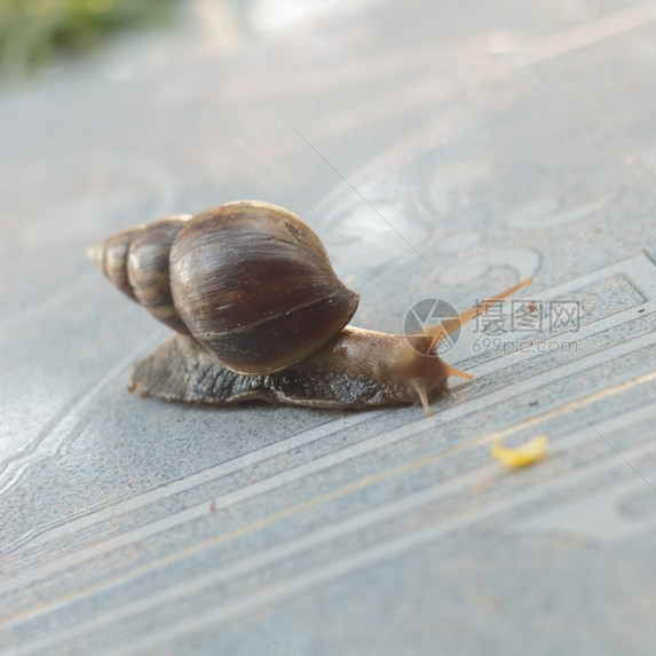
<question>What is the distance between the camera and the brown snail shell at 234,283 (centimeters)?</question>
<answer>33.9 centimeters from the camera.</answer>
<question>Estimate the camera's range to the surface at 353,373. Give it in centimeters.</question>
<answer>It's about 34.4 centimeters away.</answer>
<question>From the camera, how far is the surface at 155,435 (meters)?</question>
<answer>0.358 meters.</answer>
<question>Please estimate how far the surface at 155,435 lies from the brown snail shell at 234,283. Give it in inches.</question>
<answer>~1.9 inches</answer>
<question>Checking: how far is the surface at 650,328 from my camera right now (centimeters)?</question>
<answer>It's roughly 34.3 centimeters from the lens.</answer>
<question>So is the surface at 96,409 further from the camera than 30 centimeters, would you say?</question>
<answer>Yes</answer>
